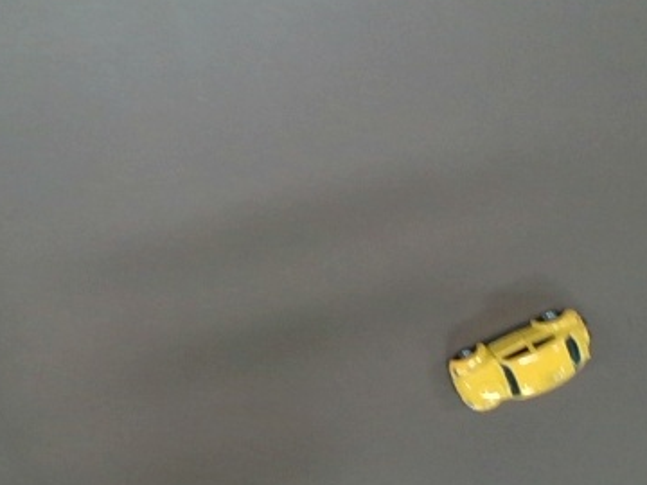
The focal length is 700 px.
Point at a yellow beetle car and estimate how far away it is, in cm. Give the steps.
Location: (531, 360)
Opposite edges: (459, 391), (588, 332)
Size in the image = sqrt((588 - 459)^2 + (391 - 332)^2) = 142 px
Actual size: about 10.3 cm
Distance from the camera = focal length * actual size / size in the image = 700 * 10.3 / 142 = 50.8 cm
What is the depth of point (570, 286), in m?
0.527
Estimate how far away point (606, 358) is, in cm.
54.7
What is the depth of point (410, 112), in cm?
48.2
